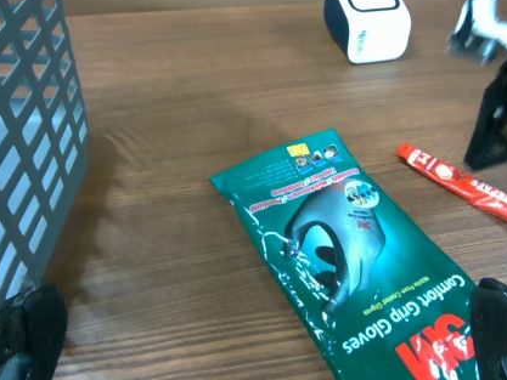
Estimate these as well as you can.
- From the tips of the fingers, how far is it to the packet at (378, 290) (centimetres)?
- Around 21.5 centimetres to the packet at (378, 290).
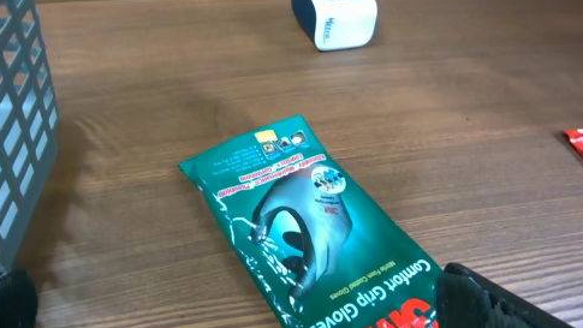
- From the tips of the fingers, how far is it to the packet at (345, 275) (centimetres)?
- Around 21.5 centimetres to the packet at (345, 275).
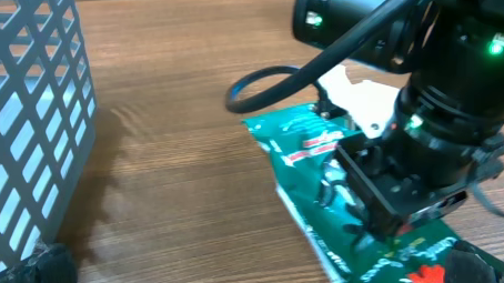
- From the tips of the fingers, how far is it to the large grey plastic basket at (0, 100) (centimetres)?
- Around 18.0 centimetres to the large grey plastic basket at (0, 100).
